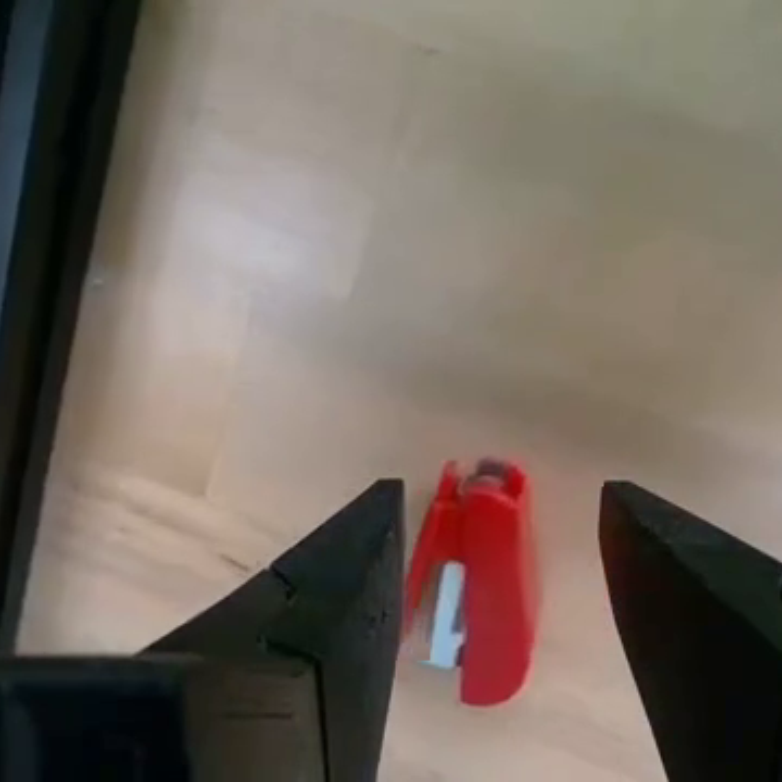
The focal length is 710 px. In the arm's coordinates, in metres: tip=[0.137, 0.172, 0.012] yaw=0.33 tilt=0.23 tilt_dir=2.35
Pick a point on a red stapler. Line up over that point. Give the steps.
Red stapler: at (474, 576)
Where the gripper would land: (500, 506)
Gap right in the picture ≈ -0.005 m
Gap up in the picture ≈ -0.013 m
Picture right, in the arm's axes = (cos(yaw), sin(yaw)) = (cos(0.33), sin(0.33)) = (0.946, 0.324)
Picture up, in the arm's axes = (-sin(yaw), cos(yaw)) = (-0.324, 0.946)
Move = gap right * picture right + gap up * picture up = -0.005 * (0.946, 0.324) + (-0.013) * (-0.324, 0.946) = (-0.001, -0.014) m
New position = tip + move = (0.137, 0.172) + (-0.001, -0.014) = (0.136, 0.158) m
Distance to move = sqrt((-0.001)^2 + (-0.014)^2) = 0.014 m
Already lined up (within 0.02 m)? 0.014 < 0.02, so yes
